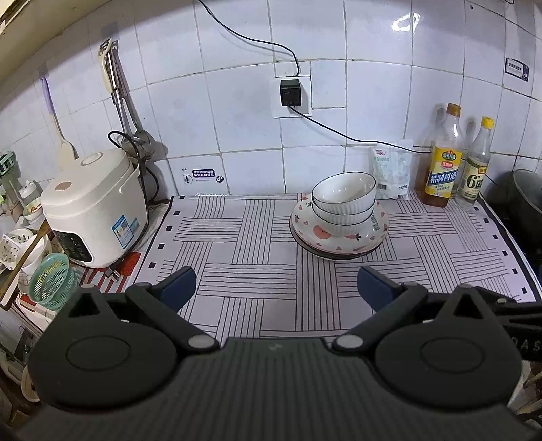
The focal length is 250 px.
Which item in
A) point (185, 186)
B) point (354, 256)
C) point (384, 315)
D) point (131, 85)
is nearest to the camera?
point (384, 315)

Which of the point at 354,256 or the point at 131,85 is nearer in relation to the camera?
the point at 354,256

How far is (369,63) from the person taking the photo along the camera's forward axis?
1.504 feet

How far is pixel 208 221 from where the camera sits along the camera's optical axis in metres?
0.592

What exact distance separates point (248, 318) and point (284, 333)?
64 mm

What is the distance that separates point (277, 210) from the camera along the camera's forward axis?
0.606 metres

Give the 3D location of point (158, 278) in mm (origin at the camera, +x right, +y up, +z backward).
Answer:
(-228, -132, -456)

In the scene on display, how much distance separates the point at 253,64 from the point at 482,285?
65.7cm

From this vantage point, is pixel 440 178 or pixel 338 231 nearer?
pixel 338 231

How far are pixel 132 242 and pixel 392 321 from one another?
0.588 m

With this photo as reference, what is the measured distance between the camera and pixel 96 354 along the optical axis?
0.047 meters

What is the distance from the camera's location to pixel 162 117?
564 mm

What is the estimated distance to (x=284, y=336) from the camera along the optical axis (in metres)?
0.347

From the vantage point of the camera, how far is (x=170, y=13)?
0.411 meters

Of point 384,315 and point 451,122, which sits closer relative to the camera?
point 384,315

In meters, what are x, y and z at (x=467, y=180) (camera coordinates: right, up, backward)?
(0.503, 0.081, -0.514)

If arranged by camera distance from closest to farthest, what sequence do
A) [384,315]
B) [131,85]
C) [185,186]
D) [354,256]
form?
[384,315], [354,256], [131,85], [185,186]

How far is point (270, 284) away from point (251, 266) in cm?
5.5

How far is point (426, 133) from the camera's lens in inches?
21.09

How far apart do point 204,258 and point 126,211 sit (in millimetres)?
211

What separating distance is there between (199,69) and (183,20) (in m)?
0.133

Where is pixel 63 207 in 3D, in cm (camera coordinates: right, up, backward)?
(-41.4, 0.9, -37.5)

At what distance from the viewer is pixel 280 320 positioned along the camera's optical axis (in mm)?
370
